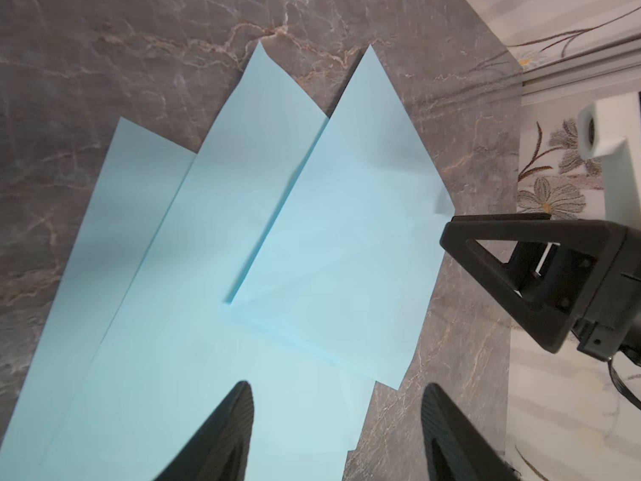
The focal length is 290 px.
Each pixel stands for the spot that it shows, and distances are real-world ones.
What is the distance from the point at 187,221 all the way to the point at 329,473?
0.194m

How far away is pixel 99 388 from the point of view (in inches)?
4.63

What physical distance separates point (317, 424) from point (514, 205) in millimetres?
442

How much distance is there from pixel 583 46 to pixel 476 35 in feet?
0.728

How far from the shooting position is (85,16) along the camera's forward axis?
106mm

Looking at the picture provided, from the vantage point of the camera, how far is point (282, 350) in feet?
0.570

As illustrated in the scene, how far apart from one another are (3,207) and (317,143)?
0.456 feet

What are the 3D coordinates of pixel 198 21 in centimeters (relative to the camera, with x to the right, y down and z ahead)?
(-5.5, -9.2, 13.0)

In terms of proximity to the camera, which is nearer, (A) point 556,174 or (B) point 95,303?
(B) point 95,303

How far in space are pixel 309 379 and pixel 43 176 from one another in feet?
0.536

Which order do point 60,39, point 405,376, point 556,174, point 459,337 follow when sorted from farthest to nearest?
point 556,174, point 459,337, point 405,376, point 60,39

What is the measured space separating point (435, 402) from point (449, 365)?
12.09 inches

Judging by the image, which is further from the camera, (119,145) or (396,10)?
(396,10)

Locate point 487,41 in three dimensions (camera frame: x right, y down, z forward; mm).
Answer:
(214, -237, 352)

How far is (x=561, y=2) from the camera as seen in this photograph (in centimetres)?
31.7

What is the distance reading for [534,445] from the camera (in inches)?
21.92

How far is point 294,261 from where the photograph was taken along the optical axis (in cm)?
17.5

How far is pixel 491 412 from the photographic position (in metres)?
0.454

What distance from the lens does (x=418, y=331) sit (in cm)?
28.2

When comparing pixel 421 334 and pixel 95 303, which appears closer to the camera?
pixel 95 303

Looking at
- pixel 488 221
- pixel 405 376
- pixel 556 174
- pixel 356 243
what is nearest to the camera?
pixel 488 221

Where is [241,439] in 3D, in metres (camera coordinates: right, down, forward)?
(-0.023, 0.056, 0.088)

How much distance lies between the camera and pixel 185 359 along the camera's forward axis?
0.452 feet
